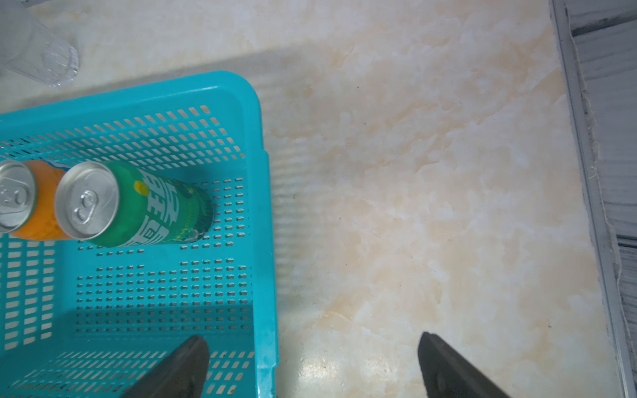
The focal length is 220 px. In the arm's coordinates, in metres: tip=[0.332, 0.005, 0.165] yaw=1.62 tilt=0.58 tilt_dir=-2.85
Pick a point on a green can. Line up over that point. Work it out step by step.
Green can: pixel (120, 205)
Spot straight below the gripper: (336, 274)
Gap right in the image ≈ -0.147 m
Gap up in the image ≈ 0.059 m
Image right, in the arm's axes = (cos(yaw), sin(yaw)) = (cos(1.62), sin(1.62)) = (-0.049, 0.999)
Image up, in the arm's axes = (-sin(yaw), cos(yaw)) = (-0.999, -0.049)
Move = gap right × image right + gap up × image up = -0.147 × (-0.049, 0.999) + 0.059 × (-0.999, -0.049) = (-0.052, -0.150) m
New position = tip + move = (0.332, 0.005) + (-0.052, -0.150) = (0.280, -0.145) m
Length of the move = √((-0.052)² + (-0.150)²) = 0.159 m
Lined up before the move (within 0.02 m)? 0.159 ≥ 0.02, so no
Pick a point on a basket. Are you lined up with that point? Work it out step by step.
Basket: pixel (100, 310)
Spot straight below the gripper: (336, 274)
Gap right in the image ≈ -0.302 m
Gap up in the image ≈ -0.051 m
Image right, in the arm's axes = (cos(yaw), sin(yaw)) = (cos(1.62), sin(1.62)) = (-0.049, 0.999)
Image up, in the arm's axes = (-sin(yaw), cos(yaw)) = (-0.999, -0.049)
Move = gap right × image right + gap up × image up = -0.302 × (-0.049, 0.999) + (-0.051) × (-0.999, -0.049) = (0.066, -0.299) m
New position = tip + move = (0.332, 0.005) + (0.066, -0.299) = (0.398, -0.294) m
Length of the move = √(0.066² + (-0.299)²) = 0.306 m
Lined up (within 0.02 m)? 0.306 ≥ 0.02, so no
